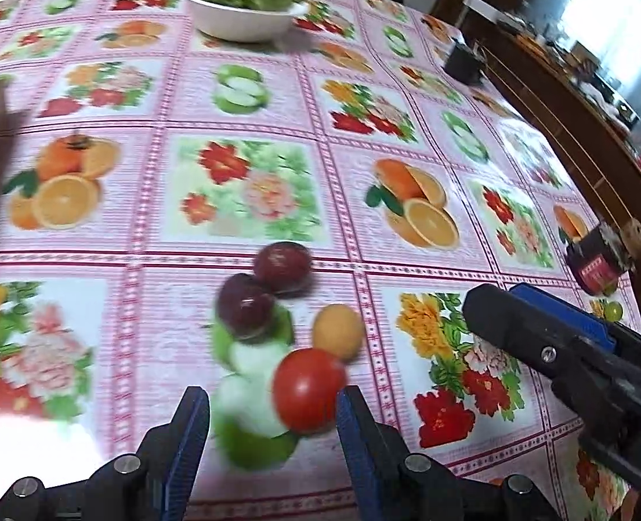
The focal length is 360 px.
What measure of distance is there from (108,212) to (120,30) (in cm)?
29.9

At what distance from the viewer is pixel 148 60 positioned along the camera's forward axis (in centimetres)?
27.9

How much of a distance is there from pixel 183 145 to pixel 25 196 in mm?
113

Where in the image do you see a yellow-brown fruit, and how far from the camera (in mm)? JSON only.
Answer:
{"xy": [336, 331], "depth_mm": 158}

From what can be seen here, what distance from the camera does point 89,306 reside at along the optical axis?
14.5cm

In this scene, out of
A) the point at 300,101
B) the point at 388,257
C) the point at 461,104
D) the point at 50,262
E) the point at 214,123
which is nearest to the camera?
the point at 50,262

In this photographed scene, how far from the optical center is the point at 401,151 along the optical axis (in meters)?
0.302

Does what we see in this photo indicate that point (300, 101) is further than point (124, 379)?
Yes

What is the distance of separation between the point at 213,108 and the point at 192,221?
0.398 feet

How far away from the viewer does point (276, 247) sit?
17.0cm

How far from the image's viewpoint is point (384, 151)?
29.3cm

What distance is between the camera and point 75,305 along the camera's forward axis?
142mm

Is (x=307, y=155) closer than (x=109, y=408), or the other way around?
(x=109, y=408)

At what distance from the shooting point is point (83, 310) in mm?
142

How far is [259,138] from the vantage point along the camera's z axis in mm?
251

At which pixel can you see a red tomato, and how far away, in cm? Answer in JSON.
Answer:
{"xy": [307, 390], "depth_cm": 13.1}

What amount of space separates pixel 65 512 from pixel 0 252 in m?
0.163

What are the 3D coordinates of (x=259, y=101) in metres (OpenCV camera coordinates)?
(-0.048, -0.137, 0.281)

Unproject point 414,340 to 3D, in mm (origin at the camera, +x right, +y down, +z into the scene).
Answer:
(54, 44, 194)
